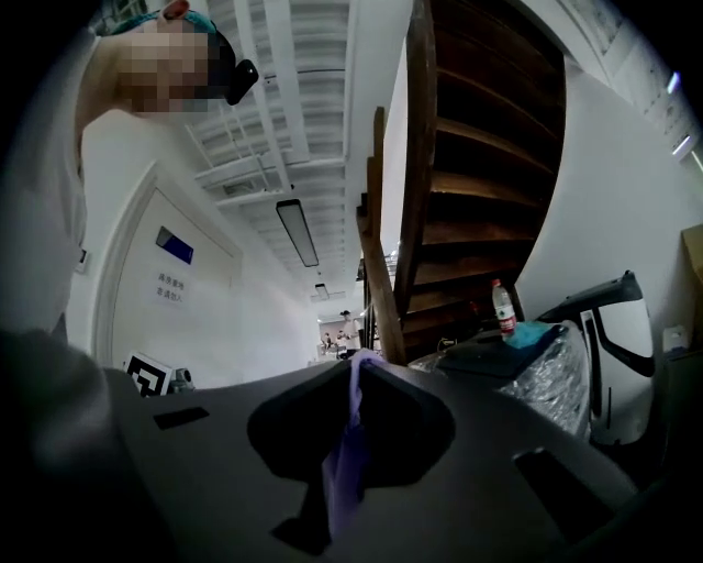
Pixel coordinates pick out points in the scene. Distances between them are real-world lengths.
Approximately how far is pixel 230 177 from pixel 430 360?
1.62m

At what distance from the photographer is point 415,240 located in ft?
2.64

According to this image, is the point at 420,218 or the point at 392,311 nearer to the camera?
the point at 420,218

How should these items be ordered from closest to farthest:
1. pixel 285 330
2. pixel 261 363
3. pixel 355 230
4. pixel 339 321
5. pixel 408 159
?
pixel 408 159 < pixel 261 363 < pixel 355 230 < pixel 285 330 < pixel 339 321

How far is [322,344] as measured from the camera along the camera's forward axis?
483.9cm

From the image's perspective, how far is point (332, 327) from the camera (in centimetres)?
499.3

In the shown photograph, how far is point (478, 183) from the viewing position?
2.393 ft

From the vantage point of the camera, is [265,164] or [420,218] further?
[265,164]

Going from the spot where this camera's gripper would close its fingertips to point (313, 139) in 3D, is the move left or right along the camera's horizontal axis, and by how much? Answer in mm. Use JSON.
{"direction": "left", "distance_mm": 317}

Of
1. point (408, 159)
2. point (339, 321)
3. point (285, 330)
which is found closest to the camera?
point (408, 159)

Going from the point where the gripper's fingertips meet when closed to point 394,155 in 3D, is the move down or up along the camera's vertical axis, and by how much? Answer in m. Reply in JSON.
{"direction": "up", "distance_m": 0.825}

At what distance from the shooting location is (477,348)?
513 millimetres

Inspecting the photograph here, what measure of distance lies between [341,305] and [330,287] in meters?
0.74

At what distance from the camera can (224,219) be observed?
1.17 meters

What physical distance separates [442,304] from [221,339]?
1.68 meters

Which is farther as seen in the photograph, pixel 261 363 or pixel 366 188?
pixel 261 363

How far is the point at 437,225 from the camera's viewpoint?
2.882 ft

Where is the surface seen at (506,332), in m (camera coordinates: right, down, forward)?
(0.514, 0.176, 0.443)

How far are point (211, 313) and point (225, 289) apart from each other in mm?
262

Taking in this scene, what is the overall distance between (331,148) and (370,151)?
1.213 ft

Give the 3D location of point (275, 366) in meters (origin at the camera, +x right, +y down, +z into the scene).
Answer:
(-0.992, 1.037, 1.772)

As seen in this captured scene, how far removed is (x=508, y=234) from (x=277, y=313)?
264.5cm

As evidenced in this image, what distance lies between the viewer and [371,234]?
4.452 ft

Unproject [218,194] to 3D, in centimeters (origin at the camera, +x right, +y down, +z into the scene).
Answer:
(-116.5, -73.1, 106.1)

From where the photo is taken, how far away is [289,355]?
7.682ft

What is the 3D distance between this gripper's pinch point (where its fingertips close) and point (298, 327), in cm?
333.0

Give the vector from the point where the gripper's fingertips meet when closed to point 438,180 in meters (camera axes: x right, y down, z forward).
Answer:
(0.406, -0.543, 0.586)
